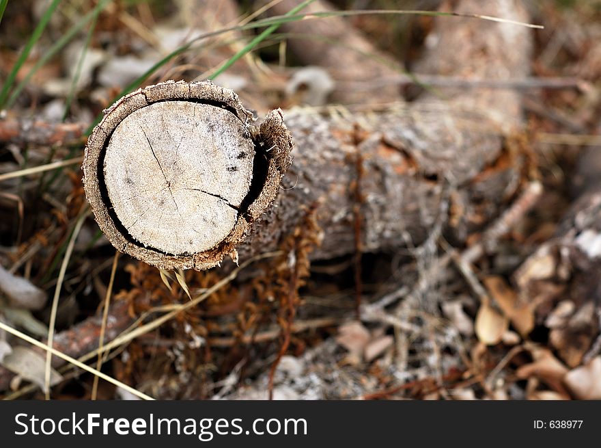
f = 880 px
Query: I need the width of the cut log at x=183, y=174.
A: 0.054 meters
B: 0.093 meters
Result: B: 0.093 meters
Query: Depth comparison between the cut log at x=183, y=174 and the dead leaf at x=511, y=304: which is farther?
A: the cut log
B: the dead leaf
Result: B: the dead leaf
